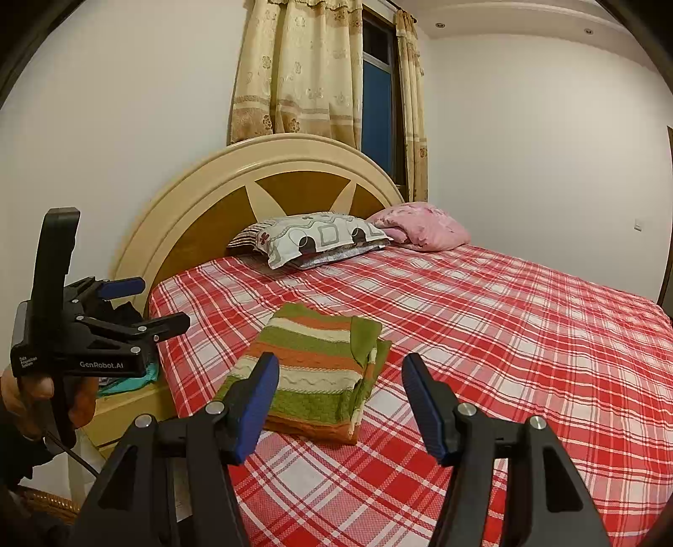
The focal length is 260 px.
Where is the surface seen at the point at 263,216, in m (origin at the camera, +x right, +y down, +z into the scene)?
(-0.321, -0.312, 1.047)

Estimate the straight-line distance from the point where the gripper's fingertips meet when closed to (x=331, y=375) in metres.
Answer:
0.244

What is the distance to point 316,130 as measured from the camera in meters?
1.126

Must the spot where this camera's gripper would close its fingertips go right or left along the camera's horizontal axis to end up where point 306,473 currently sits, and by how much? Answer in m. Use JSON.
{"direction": "left", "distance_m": 0.038}

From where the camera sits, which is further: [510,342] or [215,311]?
[215,311]

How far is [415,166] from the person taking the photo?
5.416ft

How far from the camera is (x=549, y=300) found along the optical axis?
0.677m

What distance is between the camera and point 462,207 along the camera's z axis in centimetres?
190.3

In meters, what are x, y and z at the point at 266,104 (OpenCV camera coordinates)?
(-0.315, -0.805, 0.889)

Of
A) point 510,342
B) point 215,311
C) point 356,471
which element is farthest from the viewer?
point 215,311

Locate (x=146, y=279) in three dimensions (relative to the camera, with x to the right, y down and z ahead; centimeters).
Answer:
(-71.1, -3.7, 76.6)

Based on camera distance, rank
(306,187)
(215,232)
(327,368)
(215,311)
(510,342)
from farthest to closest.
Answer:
(306,187), (215,232), (215,311), (510,342), (327,368)

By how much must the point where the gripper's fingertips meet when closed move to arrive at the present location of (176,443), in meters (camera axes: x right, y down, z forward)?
(-0.059, 0.018, -0.063)

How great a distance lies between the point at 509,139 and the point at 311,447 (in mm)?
2306

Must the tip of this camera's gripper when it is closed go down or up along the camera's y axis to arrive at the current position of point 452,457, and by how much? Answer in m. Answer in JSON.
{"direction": "down", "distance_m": 0.021}

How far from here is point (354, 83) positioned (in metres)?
1.159

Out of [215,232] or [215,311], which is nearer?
[215,311]

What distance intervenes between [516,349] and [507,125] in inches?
78.91

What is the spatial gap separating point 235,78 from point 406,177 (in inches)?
51.18

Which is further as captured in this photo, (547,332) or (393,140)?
(393,140)

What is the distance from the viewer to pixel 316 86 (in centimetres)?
101.6

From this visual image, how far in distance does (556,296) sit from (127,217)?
1612 mm

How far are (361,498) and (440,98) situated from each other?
2.560 meters

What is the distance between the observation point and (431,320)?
578 millimetres

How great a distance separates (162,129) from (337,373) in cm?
103.7

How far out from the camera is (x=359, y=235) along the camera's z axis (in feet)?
3.379

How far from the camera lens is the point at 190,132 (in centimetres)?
75.8
